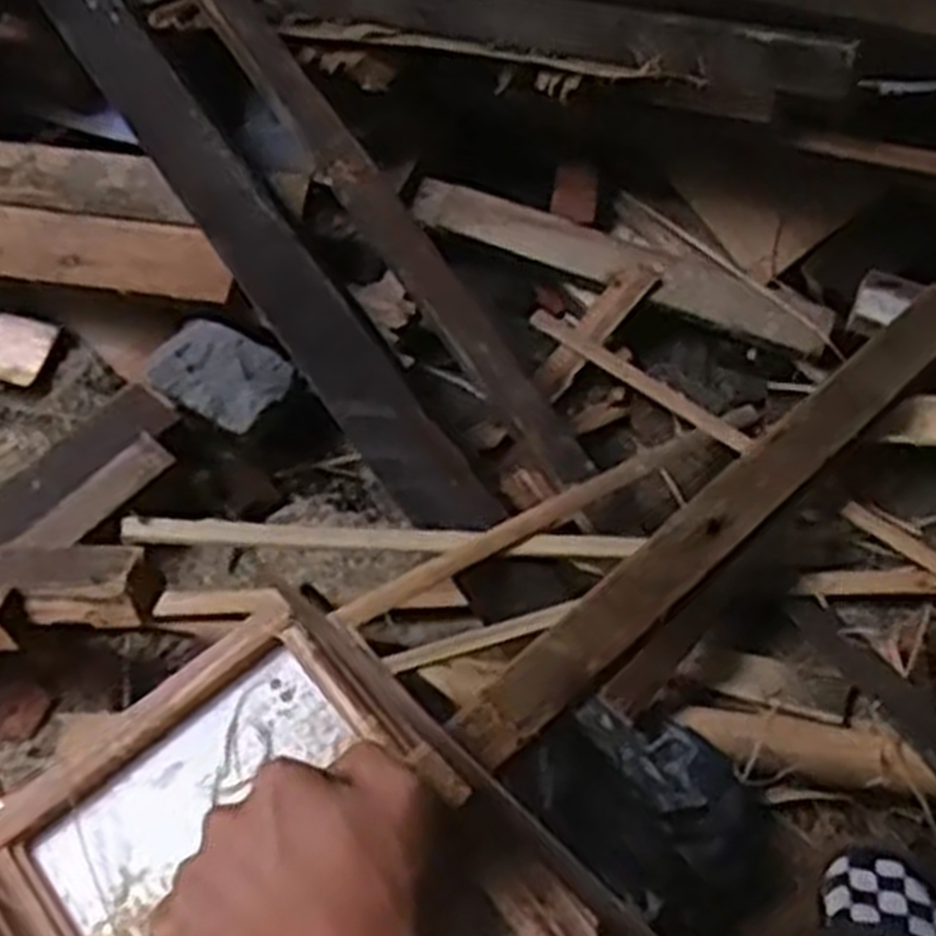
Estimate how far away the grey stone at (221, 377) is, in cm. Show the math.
Edges: (163, 343), (275, 405)
Physical span ≈ 10.1 cm
Span in the image = √((275 - 163)² + (405 - 343)²) = 128 px
Focal length ≈ 1200 px
Distance from the camera = focal length · physical span / span in the image = 1200 · 10.1 / 128 = 94.7 cm
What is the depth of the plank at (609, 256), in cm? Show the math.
Edges: (418, 191), (828, 334)
Physical span ≈ 36.0 cm
Span in the image = √((828 - 418)² + (334 - 191)²) = 434 px
Distance from the camera = focal length · physical span / span in the image = 1200 · 36.0 / 434 = 99.5 cm
